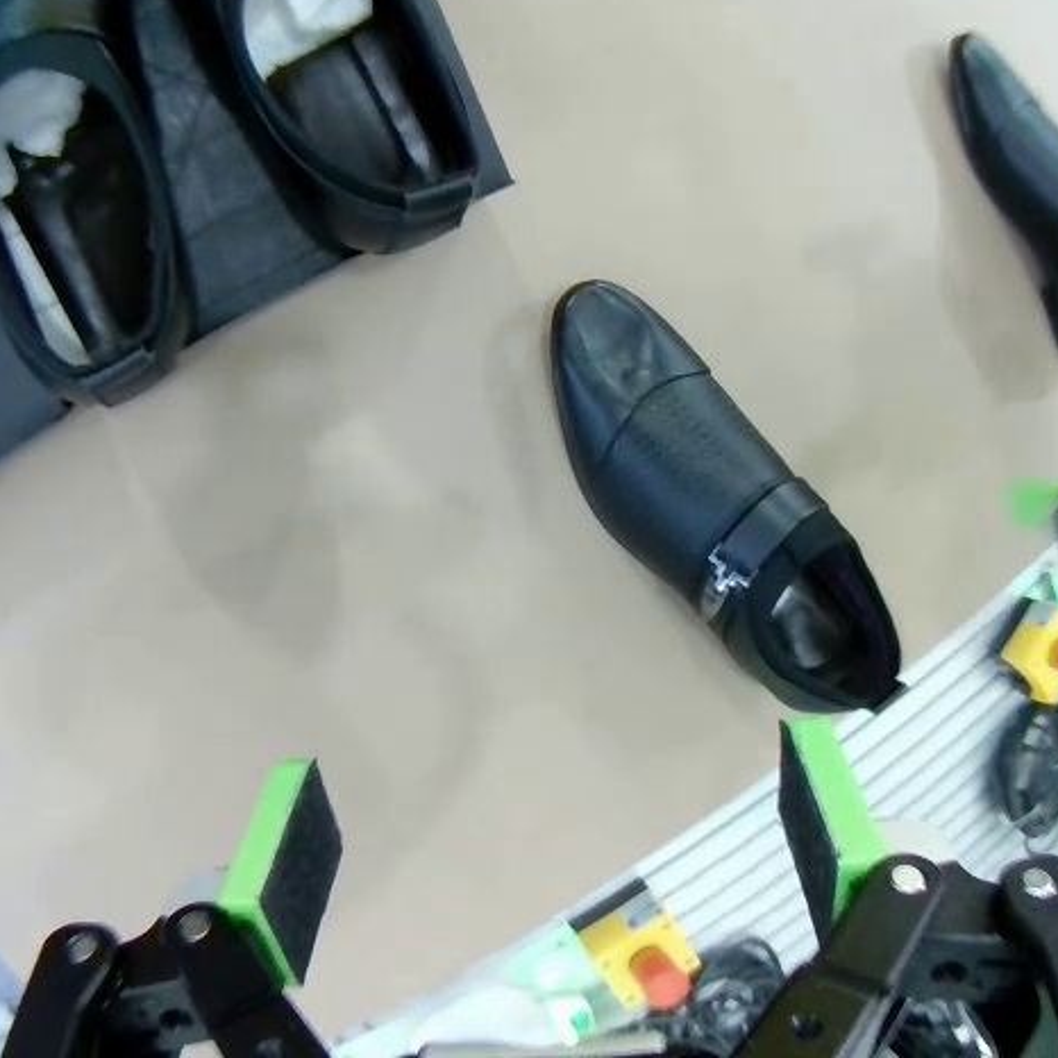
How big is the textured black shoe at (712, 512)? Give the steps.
True span ~ 26.2 cm
Edge pixels: (552, 326), (878, 705)
Span in pixels = sqrt((878 - 552)**2 + (705 - 326)**2) = 500 px
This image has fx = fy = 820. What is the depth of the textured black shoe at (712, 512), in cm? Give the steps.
Depth = focal length * true span / span in pixels = 820 * 26.2 / 500 = 43.0 cm
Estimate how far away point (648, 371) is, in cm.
40.7
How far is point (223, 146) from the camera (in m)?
0.302
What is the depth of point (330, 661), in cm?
41.8
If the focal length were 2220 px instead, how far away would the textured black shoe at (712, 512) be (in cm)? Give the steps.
Depth = focal length * true span / span in pixels = 2220 * 26.2 / 500 = 116.3 cm
